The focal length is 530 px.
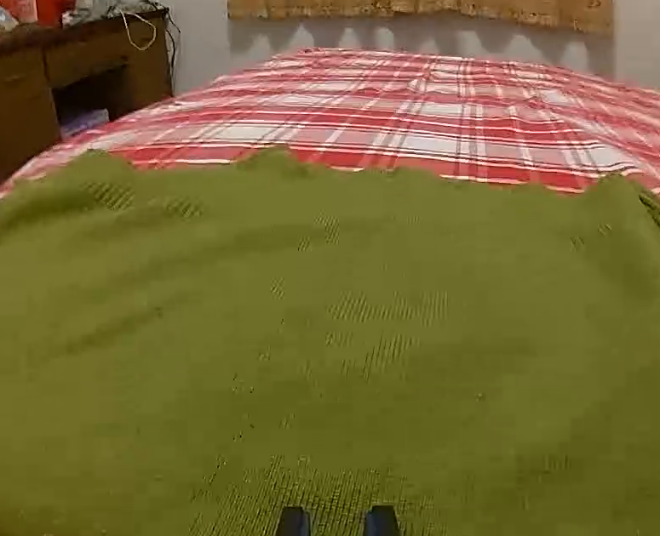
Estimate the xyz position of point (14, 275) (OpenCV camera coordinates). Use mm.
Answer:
(-145, -4, 213)

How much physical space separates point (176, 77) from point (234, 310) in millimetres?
2400

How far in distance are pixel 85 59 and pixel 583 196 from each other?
6.215 feet

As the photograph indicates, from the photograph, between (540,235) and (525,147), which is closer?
(540,235)

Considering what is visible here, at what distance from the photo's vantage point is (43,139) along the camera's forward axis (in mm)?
1516

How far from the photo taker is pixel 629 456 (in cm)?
11.8

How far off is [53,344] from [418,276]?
0.139 meters

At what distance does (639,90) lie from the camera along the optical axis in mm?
1019

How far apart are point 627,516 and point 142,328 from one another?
0.164m

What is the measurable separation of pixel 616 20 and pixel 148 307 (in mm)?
2180

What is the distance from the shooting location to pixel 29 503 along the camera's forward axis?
0.115m

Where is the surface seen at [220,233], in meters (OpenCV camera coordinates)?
(-0.049, -0.017, 0.237)

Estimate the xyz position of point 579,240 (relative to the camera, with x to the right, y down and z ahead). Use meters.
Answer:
(0.117, -0.018, 0.229)

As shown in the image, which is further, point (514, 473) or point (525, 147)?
point (525, 147)

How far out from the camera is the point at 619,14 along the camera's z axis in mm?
1675

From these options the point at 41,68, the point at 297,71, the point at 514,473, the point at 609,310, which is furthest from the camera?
the point at 41,68

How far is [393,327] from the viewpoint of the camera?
16.9cm

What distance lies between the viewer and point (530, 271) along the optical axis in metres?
0.203

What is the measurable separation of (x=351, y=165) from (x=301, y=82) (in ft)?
1.478

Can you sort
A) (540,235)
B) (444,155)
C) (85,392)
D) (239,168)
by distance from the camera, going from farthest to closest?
(444,155), (239,168), (540,235), (85,392)

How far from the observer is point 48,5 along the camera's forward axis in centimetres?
176.7

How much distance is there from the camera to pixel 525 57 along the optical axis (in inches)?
74.35

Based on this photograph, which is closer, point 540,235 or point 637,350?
point 637,350
